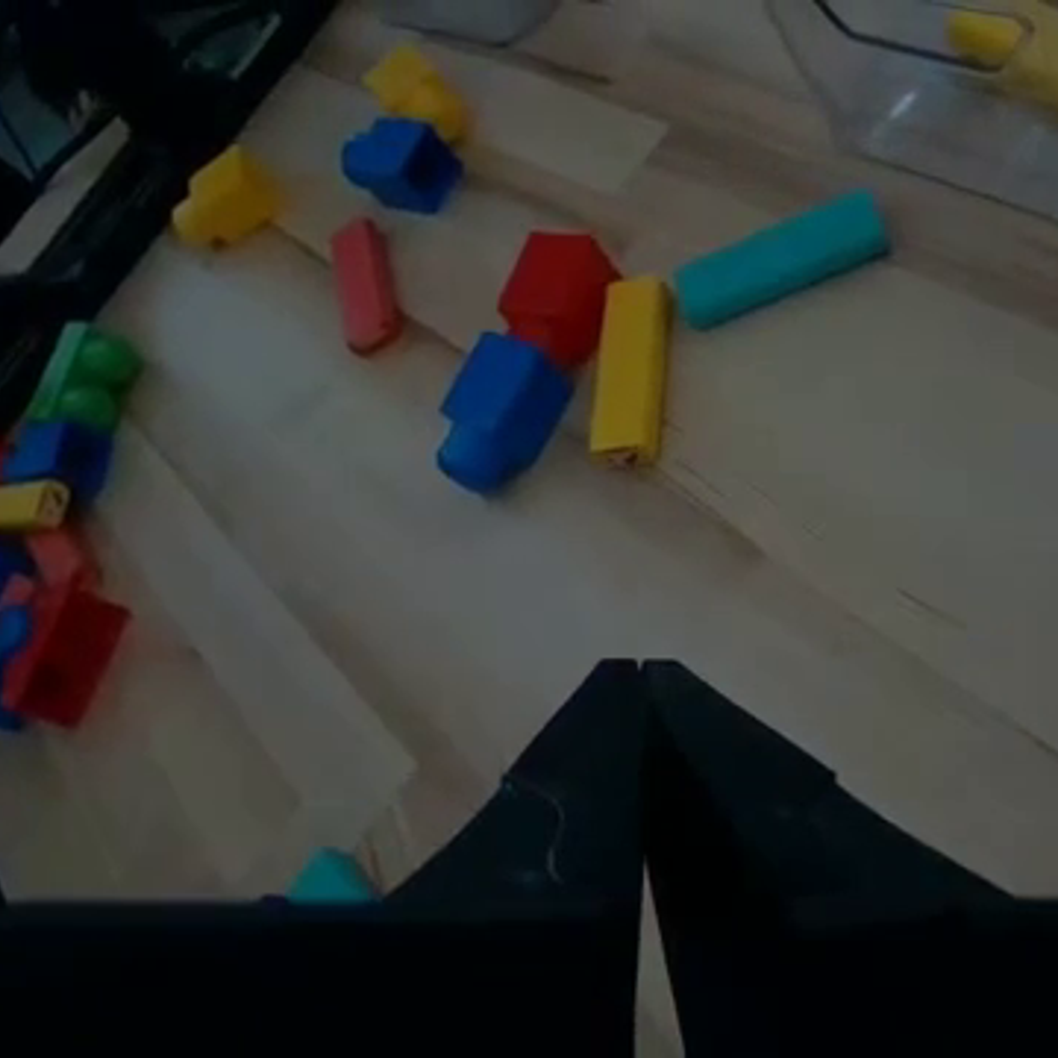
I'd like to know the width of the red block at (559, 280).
40 millimeters.
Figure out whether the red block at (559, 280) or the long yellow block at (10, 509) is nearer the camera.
The red block.
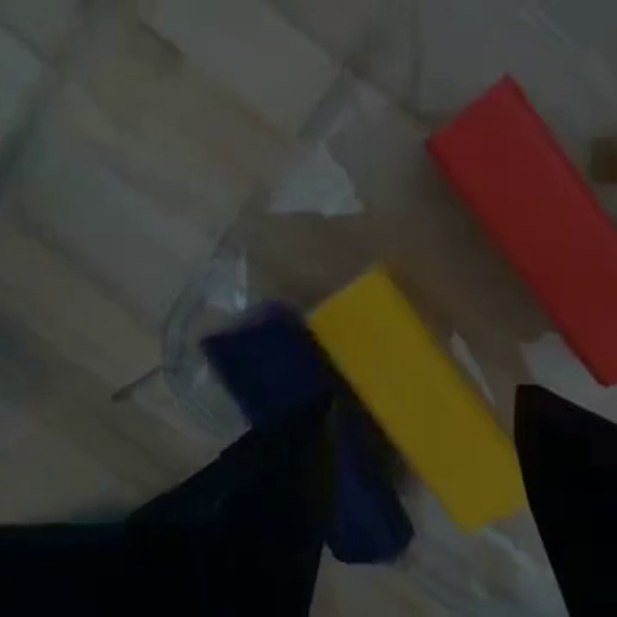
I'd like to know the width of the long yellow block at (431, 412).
24 millimeters.
